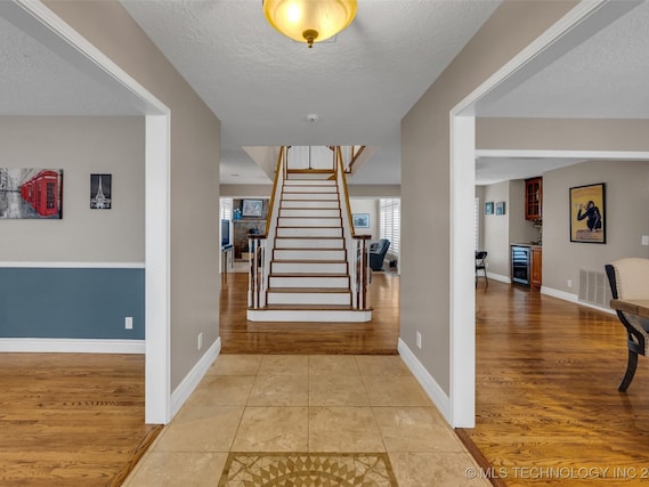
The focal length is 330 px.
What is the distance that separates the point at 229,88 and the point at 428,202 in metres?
1.75

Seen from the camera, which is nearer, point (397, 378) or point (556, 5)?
point (556, 5)

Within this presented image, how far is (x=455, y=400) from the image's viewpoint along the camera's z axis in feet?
6.84

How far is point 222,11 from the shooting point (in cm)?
165

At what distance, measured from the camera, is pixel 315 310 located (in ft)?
14.0

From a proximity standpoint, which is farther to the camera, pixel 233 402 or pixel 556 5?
pixel 233 402

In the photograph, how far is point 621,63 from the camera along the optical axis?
229 centimetres

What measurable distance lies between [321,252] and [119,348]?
3.04m

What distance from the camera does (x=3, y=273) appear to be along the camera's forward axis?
9.99ft

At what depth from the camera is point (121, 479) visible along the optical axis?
62.0 inches

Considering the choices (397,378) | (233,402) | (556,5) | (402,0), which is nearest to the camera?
(556,5)

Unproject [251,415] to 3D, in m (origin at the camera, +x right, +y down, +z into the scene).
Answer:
(-0.48, 1.13, 2.14)

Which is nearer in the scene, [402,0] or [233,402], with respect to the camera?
[402,0]

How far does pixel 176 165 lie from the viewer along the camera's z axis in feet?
7.10

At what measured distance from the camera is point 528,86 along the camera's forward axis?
2.59 m

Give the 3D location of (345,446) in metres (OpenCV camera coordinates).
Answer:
(0.11, 1.15, 1.87)

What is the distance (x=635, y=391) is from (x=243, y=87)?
3.82 meters

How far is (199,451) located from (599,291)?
19.8ft

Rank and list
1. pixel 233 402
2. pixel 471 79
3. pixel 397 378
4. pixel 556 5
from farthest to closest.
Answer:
pixel 397 378 > pixel 233 402 > pixel 471 79 > pixel 556 5

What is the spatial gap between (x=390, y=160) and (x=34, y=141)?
4.39 m

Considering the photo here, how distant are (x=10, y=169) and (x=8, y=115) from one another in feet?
1.65

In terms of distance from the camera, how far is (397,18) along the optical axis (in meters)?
1.72

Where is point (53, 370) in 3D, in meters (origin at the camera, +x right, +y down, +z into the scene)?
(-2.35, 1.09, 2.74)
